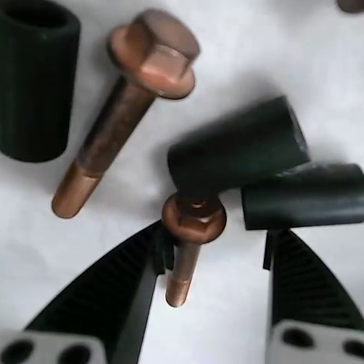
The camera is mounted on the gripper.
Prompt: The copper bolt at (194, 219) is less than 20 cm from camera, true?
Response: yes

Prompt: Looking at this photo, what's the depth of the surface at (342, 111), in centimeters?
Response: 9.9 cm from the camera.

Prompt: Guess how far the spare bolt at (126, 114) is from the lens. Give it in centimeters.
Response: 8.9 cm, roughly.

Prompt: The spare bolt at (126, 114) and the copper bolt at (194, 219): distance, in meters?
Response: About 0.043 m.

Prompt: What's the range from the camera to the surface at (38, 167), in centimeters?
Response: 12.3 cm.

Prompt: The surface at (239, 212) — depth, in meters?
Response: Depth: 0.129 m.

